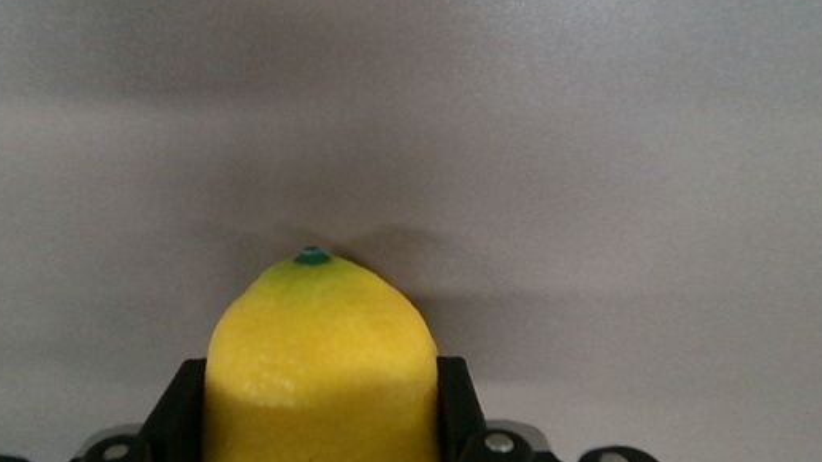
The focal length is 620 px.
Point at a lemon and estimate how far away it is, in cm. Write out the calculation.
Location: (322, 367)
Edges: (206, 394), (435, 394)
Size in the image = 435 - 206 = 229 px
Actual size ≈ 5.0 cm
Depth = focal length × actual size / size in the image = 620 × 5.0 / 229 = 13.5 cm
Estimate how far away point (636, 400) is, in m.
0.17
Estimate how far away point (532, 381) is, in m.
0.17
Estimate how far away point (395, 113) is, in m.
0.15
